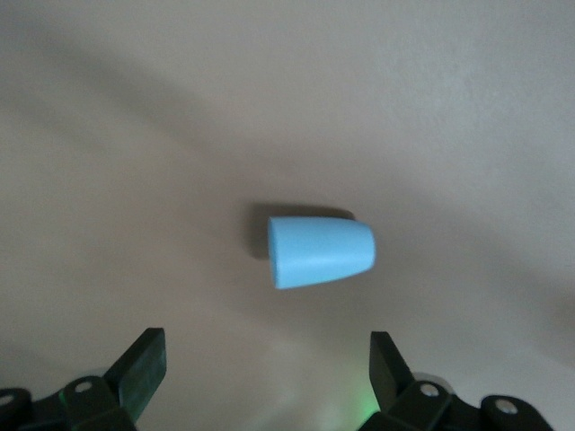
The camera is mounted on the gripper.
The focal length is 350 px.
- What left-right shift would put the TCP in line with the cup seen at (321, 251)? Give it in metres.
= right 0.040
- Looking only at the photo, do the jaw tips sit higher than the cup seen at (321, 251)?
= no
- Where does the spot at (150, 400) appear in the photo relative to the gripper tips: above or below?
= below
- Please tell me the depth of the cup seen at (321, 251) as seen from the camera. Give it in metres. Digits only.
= 0.345
